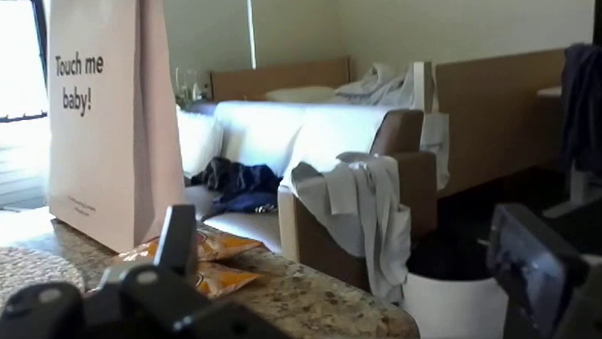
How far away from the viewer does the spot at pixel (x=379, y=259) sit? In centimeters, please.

The spot at pixel (x=379, y=259) sits 199.8 centimeters from the camera.

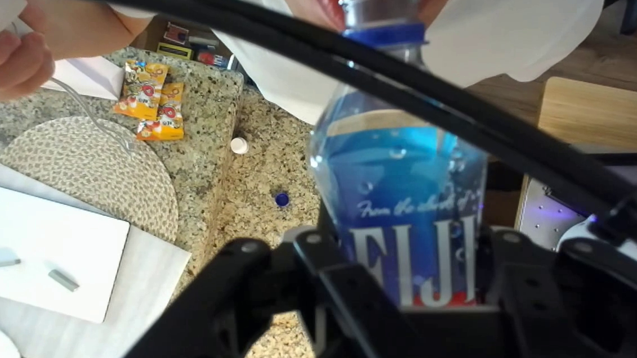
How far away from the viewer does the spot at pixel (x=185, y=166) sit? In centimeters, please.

The spot at pixel (x=185, y=166) sits 79.6 centimeters from the camera.

